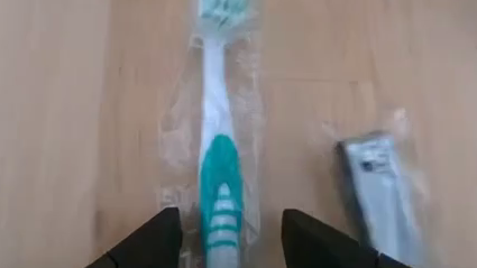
Input: Looking from the camera, should the label 'the white-and-teal toothbrush near x=218, y=185 is on the left of the small silvery packet near x=378, y=188' be rejected?
Output: No
Input: Working right-to-left across the frame, which of the small silvery packet near x=378, y=188 and the white-and-teal toothbrush near x=218, y=185 gets handled last, the white-and-teal toothbrush near x=218, y=185 or the small silvery packet near x=378, y=188?
Output: The white-and-teal toothbrush
